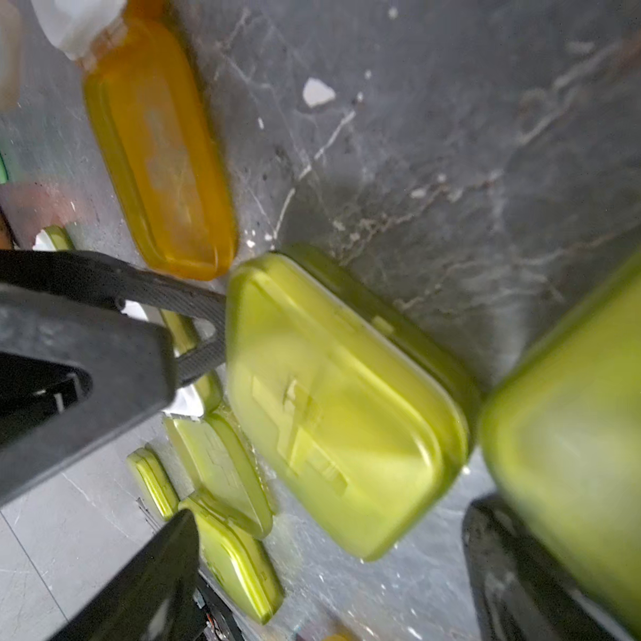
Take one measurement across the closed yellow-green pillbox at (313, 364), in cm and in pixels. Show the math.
True span ≈ 7.3 cm
Edges: (229, 278), (442, 496)
Apparent span = √((442 − 229)² + (496 − 278)²) = 305 px
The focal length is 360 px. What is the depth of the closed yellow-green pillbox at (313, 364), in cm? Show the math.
Distance from the camera = focal length × true span / apparent span = 360 × 7.3 / 305 = 8.6 cm
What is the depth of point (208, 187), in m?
0.116
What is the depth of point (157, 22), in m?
0.102
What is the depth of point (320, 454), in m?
0.096
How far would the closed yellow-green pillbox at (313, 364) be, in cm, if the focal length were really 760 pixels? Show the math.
Distance from the camera = focal length × true span / apparent span = 760 × 7.3 / 305 = 18.2 cm
